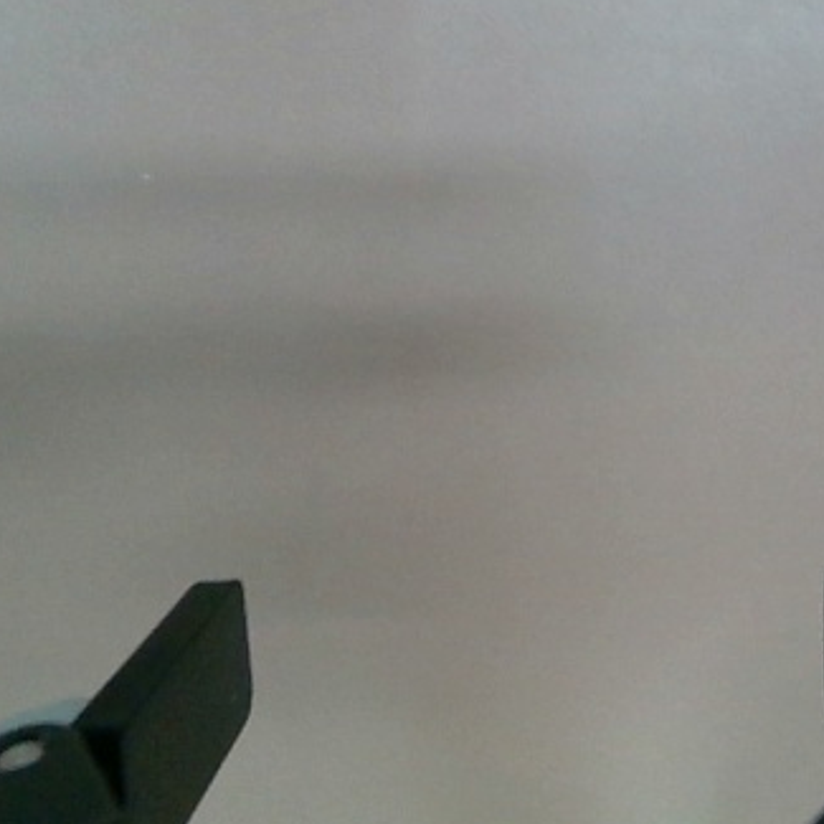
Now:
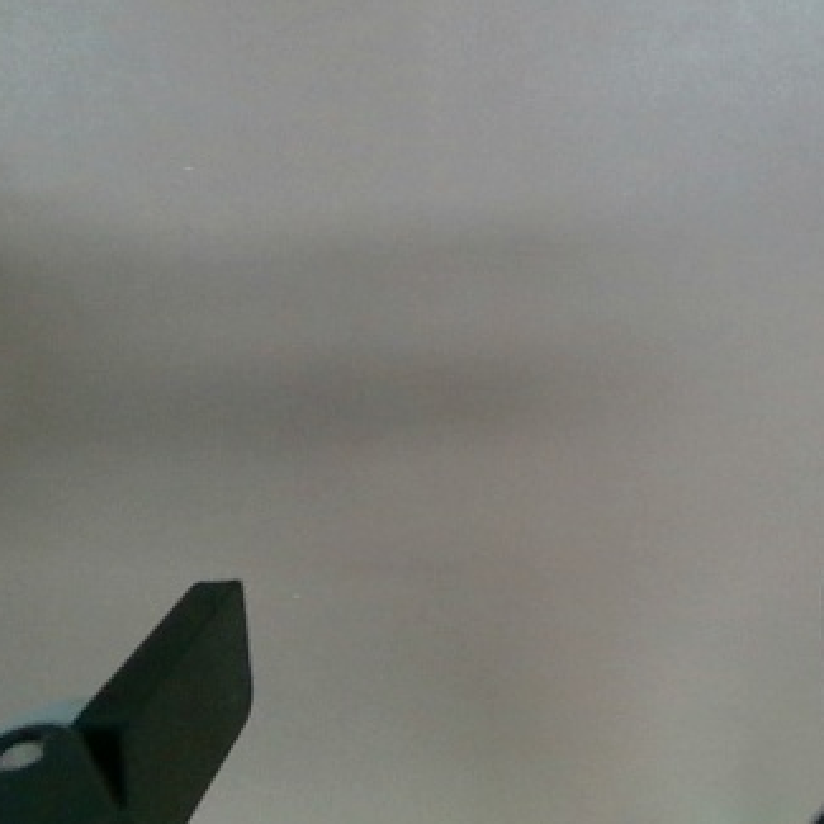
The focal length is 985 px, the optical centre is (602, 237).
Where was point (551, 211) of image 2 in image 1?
[541, 235]
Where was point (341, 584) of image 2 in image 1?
[301, 618]
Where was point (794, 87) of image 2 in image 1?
[803, 116]
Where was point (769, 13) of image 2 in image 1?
[781, 37]
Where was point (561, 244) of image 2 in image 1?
[551, 270]
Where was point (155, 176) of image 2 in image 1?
[109, 181]
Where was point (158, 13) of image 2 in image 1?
[116, 4]
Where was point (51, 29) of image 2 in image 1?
out of view
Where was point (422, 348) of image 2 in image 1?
[397, 375]
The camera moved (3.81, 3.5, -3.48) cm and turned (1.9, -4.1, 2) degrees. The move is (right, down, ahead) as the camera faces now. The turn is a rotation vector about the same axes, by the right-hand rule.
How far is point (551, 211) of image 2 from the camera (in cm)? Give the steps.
In image 1: (541, 235)
Lens distortion: small
Without the rotation = (541, 235) rotated by (-1.9, 4.1, -2) degrees = (612, 269)
Parallax in x = 612 - 551 = 61 px
Pixels from centre = 612 - 602 = 10 px
Depth = (focal length * move right - pixels from centre * move ahead) / parallax = (985 * 3.81 - 10 * (-3.48)) / 61 = (3752.85 - (-34.8)) / 61 = 3787.65 / 61 = 62.1 cm
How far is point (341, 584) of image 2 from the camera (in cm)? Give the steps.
In image 1: (301, 618)
Lens distortion: small
Without the rotation = (301, 618) rotated by (-1.9, 4.1, -2) degrees = (387, 658)
Parallax in y = 658 - 584 = 74 px
Pixels from centre = 658 - 237 = 421 px
Depth = (focal length * move down - pixels from centre * move ahead) / parallax = (985 * 3.5 - 421 * (-3.48)) / 74 = (3447.5 - (-1465.08)) / 74 = 4912.58 / 74 = 66.4 cm
